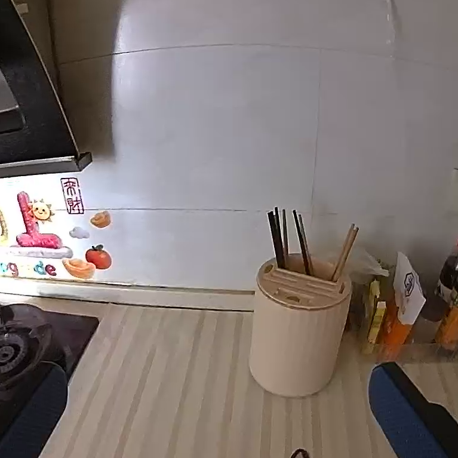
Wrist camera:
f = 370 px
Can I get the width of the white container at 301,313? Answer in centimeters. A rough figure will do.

13 cm

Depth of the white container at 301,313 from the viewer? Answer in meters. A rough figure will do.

0.47 m

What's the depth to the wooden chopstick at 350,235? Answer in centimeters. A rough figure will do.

49 cm

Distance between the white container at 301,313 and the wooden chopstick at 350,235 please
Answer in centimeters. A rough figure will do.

13 cm

